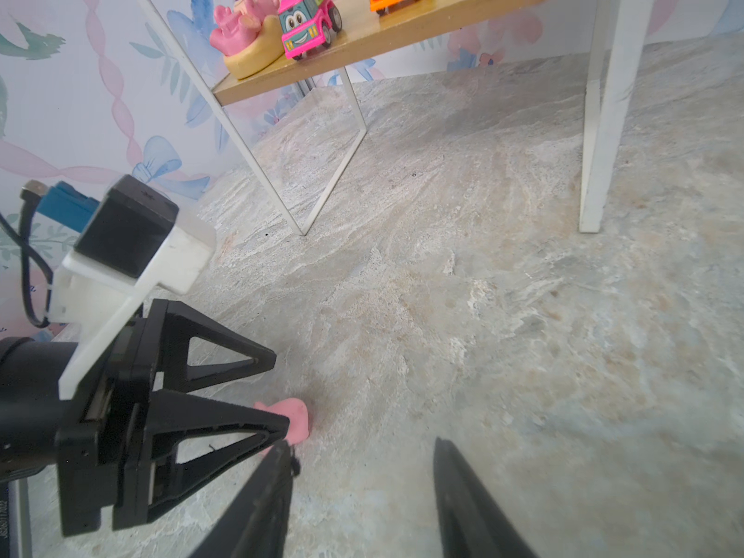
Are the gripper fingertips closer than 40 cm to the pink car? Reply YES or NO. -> YES.
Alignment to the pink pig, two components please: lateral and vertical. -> Left by 8.4 cm; up by 13.9 cm.
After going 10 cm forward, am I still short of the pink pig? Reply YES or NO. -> YES.
